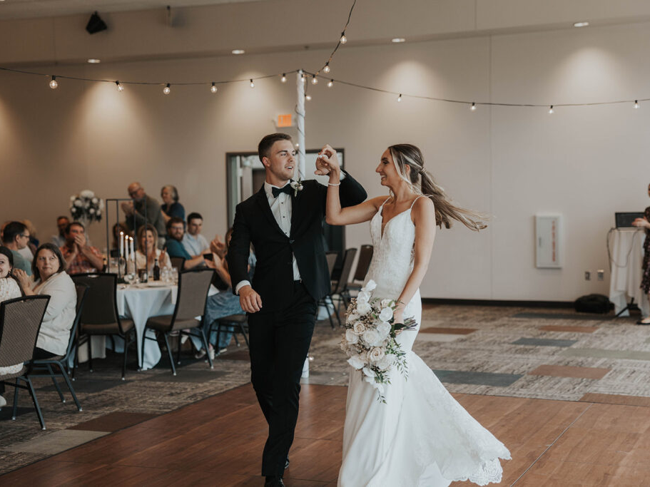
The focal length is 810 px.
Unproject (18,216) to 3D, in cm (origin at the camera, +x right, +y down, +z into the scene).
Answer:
(-547, -48, 1449)

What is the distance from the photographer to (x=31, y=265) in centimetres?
781

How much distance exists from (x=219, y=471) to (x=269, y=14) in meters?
9.41

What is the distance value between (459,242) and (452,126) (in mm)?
1753

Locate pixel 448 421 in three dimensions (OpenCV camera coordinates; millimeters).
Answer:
(547, 791, 3566)

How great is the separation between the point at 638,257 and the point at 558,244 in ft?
5.03

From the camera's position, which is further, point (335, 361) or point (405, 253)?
point (335, 361)

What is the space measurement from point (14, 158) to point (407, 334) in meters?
12.6

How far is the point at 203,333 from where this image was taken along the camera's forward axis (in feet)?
24.7

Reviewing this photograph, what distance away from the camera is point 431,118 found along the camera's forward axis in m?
12.2

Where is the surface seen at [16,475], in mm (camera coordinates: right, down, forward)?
(-1665, 1254, 4366)

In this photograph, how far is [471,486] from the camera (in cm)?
400

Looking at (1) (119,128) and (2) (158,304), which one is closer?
(2) (158,304)

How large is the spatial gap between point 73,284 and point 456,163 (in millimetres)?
7240

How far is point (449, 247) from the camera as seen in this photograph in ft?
40.0

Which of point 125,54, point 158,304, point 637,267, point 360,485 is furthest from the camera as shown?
point 125,54

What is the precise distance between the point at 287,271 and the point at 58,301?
274cm

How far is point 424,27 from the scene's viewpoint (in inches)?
459

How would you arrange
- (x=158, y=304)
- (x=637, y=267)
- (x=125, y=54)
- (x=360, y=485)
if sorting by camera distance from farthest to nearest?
1. (x=125, y=54)
2. (x=637, y=267)
3. (x=158, y=304)
4. (x=360, y=485)

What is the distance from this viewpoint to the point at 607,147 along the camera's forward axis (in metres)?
11.2

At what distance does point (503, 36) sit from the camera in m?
11.7

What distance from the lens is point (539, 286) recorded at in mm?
11742
